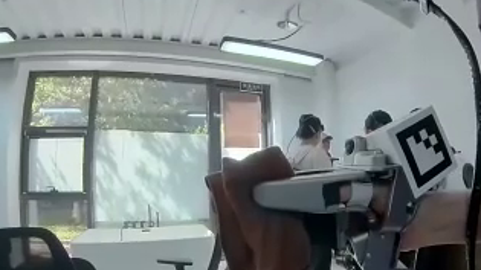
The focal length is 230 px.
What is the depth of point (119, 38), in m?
2.573
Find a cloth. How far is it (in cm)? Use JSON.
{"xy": [263, 241], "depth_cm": 20.1}
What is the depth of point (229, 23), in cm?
235.0
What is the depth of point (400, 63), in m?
2.290
